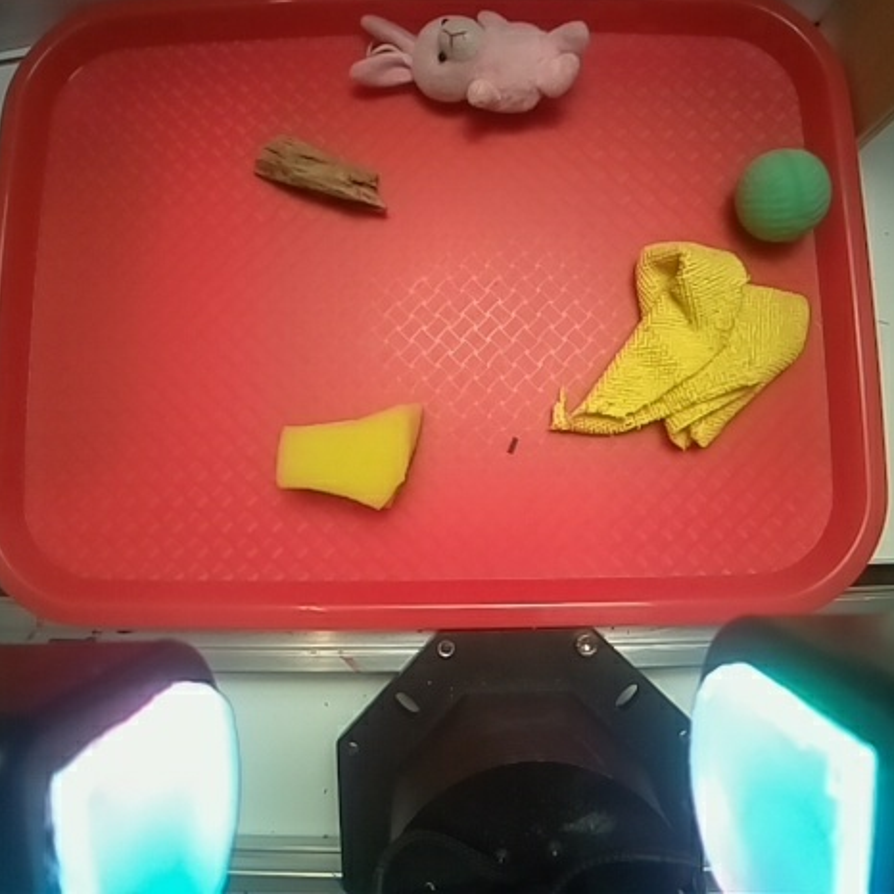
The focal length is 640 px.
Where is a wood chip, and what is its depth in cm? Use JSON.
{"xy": [319, 169], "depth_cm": 29.2}
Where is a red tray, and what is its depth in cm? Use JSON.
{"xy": [152, 357], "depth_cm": 30.4}
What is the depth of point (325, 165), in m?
0.293
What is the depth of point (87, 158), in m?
0.313
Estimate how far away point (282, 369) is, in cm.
30.2
